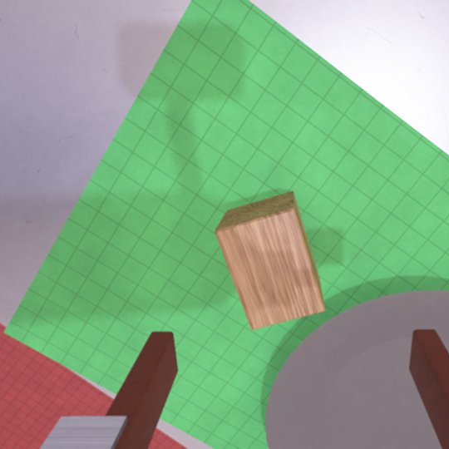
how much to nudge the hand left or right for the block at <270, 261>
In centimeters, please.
Left by 1.2 cm.

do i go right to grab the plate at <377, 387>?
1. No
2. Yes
2. Yes

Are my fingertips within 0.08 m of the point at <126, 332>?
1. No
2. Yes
1. No

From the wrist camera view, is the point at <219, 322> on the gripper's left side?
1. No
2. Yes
2. Yes

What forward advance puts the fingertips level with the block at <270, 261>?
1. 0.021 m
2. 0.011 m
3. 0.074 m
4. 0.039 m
3. 0.074 m

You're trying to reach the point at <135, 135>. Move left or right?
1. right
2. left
2. left

